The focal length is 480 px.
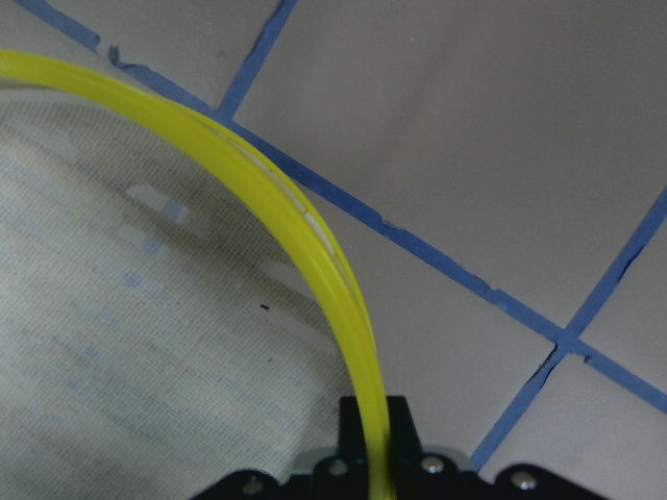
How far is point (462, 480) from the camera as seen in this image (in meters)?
0.108

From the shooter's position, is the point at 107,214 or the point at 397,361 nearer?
the point at 107,214

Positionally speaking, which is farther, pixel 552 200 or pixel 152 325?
pixel 552 200

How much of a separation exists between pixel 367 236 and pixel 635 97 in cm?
16.3

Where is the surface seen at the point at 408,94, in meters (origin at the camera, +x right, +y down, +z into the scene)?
(0.038, -0.085, 0.267)

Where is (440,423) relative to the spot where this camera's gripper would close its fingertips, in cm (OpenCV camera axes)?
(5.0, 4.6, 13.0)

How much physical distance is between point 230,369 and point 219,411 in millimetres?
15

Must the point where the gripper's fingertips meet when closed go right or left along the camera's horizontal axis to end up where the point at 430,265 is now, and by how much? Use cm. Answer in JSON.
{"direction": "right", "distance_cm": 4.2}

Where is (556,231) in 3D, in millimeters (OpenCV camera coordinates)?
(121, -8, 269)

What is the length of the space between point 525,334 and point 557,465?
0.277ft

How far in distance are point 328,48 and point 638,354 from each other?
24.8 cm

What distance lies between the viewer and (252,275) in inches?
5.81

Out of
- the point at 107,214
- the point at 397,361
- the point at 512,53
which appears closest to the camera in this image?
the point at 107,214

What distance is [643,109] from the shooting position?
0.846 ft

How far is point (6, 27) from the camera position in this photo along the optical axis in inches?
11.10

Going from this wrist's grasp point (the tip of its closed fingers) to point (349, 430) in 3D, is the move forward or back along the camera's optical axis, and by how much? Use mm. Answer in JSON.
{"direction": "back", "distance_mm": 25}

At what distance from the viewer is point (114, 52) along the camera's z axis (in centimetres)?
27.9

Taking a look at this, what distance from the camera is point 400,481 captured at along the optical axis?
0.112m

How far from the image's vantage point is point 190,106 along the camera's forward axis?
0.278m

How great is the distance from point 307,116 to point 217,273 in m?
0.152

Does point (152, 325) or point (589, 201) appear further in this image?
point (589, 201)

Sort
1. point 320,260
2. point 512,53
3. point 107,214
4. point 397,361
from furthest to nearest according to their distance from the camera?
point 397,361 > point 512,53 > point 107,214 > point 320,260

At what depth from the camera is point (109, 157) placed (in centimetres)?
13.8

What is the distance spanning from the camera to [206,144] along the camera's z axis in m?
0.106

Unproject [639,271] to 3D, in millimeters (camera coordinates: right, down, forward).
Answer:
(168, 14, 269)

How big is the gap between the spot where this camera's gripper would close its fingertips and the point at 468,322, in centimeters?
13.6

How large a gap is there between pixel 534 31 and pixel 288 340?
21.6cm
